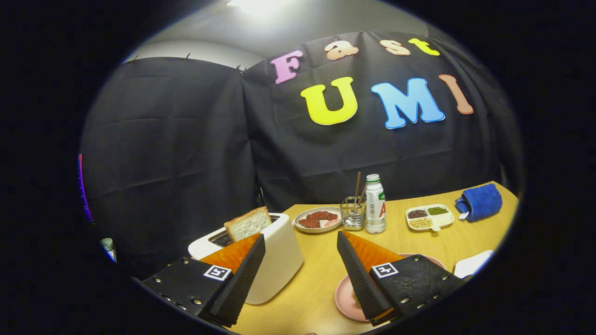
> Work out how far the white bottle seen at column 375, row 204 is from the camera's viewpoint. Give it in cm.
38.1
> How long would a straight line from pixel column 372, row 204 to the white bottle seen at column 375, row 204 be? Give it in cm.
1.0
> Depth estimate for the round white plate seen at column 318, row 218, please. Give it in cm.
58.4
> does the white toaster seen at column 274, row 253 sit closer to the lens than pixel column 307, row 97 does
yep
> What's the camera's distance to pixel column 329, row 267? Give it in cm.
29.8
